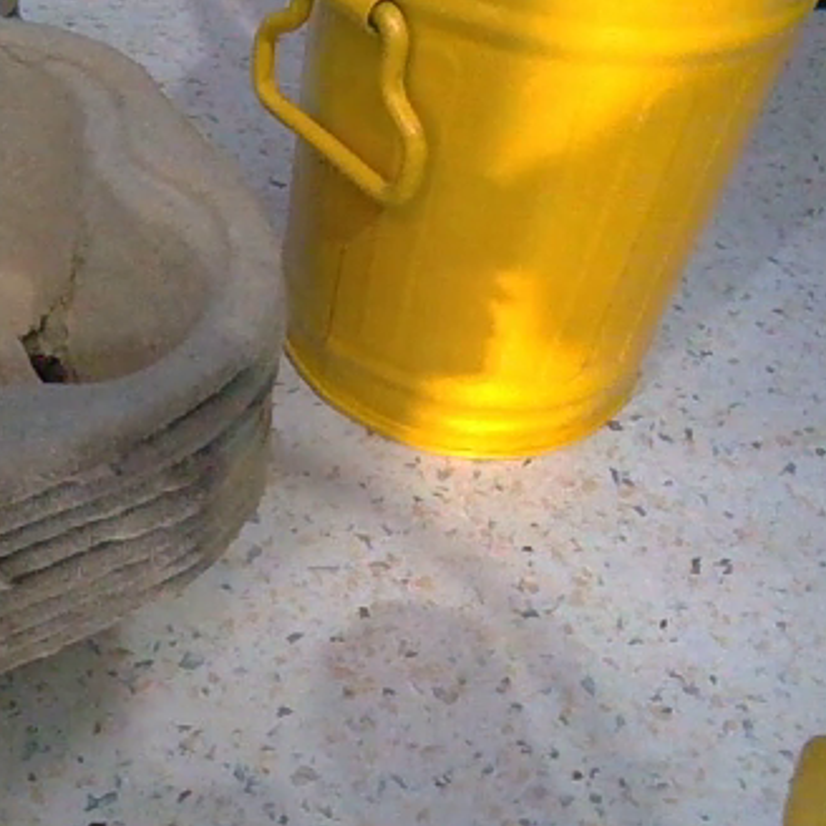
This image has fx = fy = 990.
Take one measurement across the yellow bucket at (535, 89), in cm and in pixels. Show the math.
True span ≈ 8.8 cm
Edge pixels: (255, 52), (719, 189)
Apparent span = sqrt((719 - 255)^2 + (189 - 52)^2) = 484 px
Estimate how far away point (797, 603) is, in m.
0.20
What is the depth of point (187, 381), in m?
0.12
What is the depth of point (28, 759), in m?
0.17
